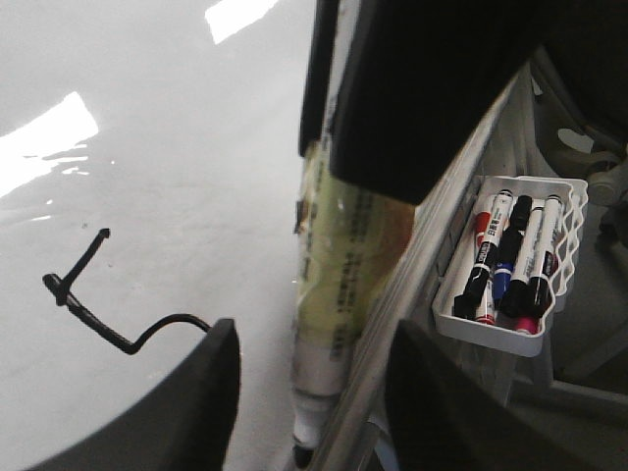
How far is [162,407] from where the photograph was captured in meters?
0.07

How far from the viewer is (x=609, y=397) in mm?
919

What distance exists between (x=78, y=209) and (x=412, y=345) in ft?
0.47

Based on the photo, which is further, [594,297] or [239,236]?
[594,297]

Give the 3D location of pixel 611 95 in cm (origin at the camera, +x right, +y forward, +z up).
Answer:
(35.3, 58.0, 14.3)

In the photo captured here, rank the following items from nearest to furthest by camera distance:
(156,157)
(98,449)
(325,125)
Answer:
(98,449) < (325,125) < (156,157)

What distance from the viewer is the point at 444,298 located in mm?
412

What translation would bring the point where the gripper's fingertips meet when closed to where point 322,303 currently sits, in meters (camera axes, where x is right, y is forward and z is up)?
(0.002, -0.003, 0.012)

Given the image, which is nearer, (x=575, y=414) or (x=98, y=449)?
(x=98, y=449)

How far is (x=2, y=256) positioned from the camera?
0.17 meters

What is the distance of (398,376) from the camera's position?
0.331 feet

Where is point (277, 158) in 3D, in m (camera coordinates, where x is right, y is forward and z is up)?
(-0.019, 0.241, 0.029)

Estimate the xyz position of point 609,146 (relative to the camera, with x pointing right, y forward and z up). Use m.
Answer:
(0.395, 0.654, 0.093)

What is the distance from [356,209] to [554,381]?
1060 millimetres

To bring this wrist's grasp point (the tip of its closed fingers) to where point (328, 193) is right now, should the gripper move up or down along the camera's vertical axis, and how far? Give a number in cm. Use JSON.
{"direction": "up", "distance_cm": 3.8}

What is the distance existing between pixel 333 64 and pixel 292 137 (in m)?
0.15

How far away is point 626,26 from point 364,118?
53.3 centimetres

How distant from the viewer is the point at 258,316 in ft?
0.65

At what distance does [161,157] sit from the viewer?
212 mm

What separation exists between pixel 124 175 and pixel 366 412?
0.456 ft

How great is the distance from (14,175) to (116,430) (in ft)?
0.48

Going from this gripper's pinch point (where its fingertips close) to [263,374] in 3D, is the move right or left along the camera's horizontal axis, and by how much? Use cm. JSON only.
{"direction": "left", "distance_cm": 2.0}

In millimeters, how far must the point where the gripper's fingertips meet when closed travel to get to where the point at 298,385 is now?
13

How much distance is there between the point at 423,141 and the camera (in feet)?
0.30

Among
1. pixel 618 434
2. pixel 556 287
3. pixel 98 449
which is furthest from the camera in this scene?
pixel 618 434

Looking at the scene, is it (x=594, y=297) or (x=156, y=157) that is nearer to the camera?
(x=156, y=157)

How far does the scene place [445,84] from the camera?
84 millimetres
